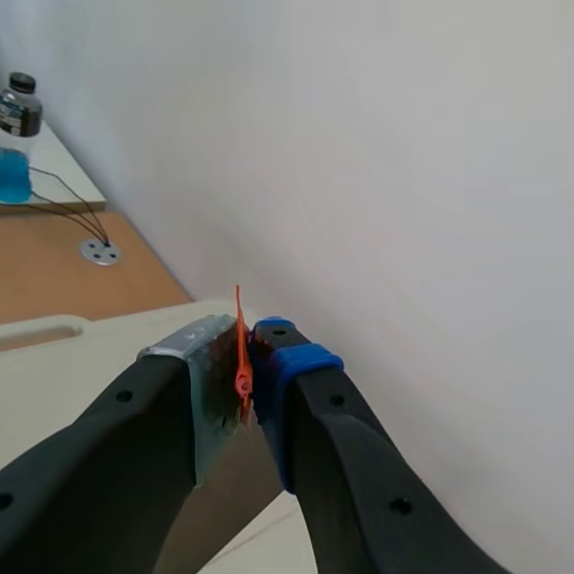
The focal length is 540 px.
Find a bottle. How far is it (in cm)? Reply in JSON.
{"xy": [19, 108], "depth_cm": 84.1}
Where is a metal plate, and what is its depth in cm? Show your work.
Location: (94, 251)
Opposite edges: (79, 247), (120, 257)
Apparent size = √((120 − 79)² + (257 − 247)²) = 42 px
True size ≈ 7.2 cm
Distance = focal length × true size / apparent size = 540 × 7.2 / 42 = 92.6 cm
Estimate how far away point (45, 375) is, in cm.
47.5
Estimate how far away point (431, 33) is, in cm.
58.0
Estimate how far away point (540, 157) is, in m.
0.537
